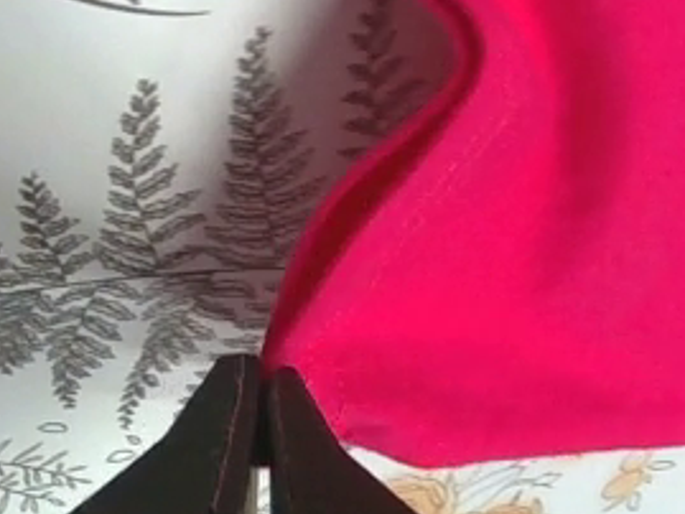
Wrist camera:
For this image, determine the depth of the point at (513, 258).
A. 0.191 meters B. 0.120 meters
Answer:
A
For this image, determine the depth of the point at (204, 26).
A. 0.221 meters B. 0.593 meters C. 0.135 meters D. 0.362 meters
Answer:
C
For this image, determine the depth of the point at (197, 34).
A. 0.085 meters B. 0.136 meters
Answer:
B
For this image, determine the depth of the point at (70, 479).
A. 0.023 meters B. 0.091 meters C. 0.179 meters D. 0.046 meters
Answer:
C
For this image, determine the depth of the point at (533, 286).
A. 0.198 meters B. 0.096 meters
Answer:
A
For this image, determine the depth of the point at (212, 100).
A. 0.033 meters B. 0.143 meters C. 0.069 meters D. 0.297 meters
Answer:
B
